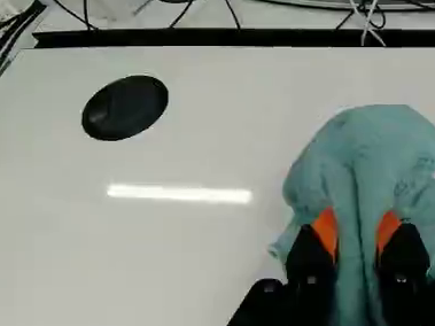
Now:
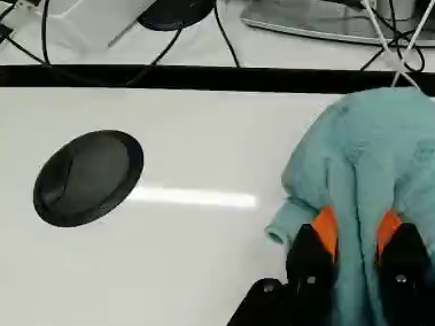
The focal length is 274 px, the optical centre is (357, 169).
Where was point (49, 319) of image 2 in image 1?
[103, 199]
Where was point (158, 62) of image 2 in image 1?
[175, 25]
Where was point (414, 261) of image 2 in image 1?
moved
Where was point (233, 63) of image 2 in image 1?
[235, 25]
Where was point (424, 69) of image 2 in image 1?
[385, 26]
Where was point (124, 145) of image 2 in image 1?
[152, 84]
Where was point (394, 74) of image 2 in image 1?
[362, 31]
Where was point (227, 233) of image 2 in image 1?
[236, 140]
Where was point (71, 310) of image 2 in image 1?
[120, 192]
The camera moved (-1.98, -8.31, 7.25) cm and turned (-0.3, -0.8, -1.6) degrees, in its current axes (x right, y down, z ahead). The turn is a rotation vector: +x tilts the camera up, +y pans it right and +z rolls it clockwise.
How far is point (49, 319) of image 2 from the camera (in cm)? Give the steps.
Same point in image 1: (103, 199)
Lens distortion: too large to triangulate
Depth by eye ~ 17.9 cm
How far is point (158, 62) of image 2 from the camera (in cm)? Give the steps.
Same point in image 1: (175, 25)
Lens distortion: small
Without the rotation = (175, 25) rotated by (0.3, 0.8, 1.6) degrees = (184, 20)
Disparity in y = 20 - 62 = -42 px
Pixels from centre = 20 - 169 = -149 px
Depth = (focal length * move down - pixels from centre * move ahead) / disparity = (274 * (-8.31) - (-149) * 7.25) / (-42) = (-2276.94 - (-1080.25)) / (-42) = -1196.69 / (-42) = 28.5 cm
